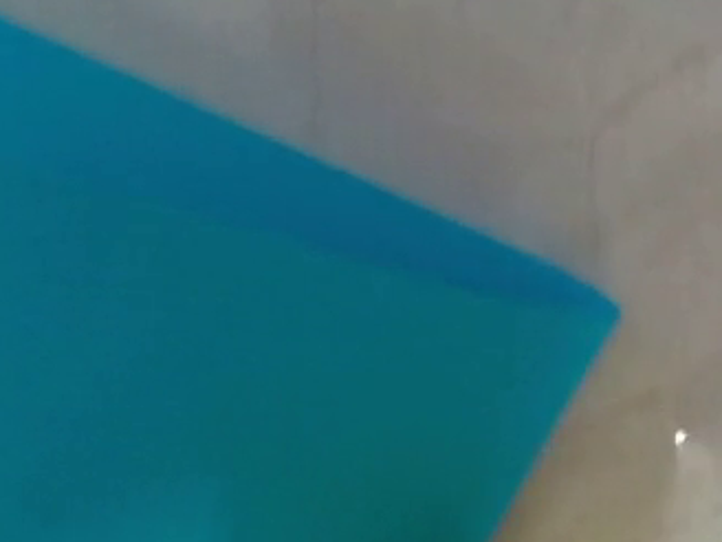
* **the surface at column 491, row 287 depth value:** 3.2 inches
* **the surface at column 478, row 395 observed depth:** 3.4 inches
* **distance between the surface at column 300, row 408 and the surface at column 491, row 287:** 0.9 inches
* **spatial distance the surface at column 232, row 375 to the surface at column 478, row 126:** 1.4 inches
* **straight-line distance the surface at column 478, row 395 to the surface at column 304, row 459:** 0.8 inches
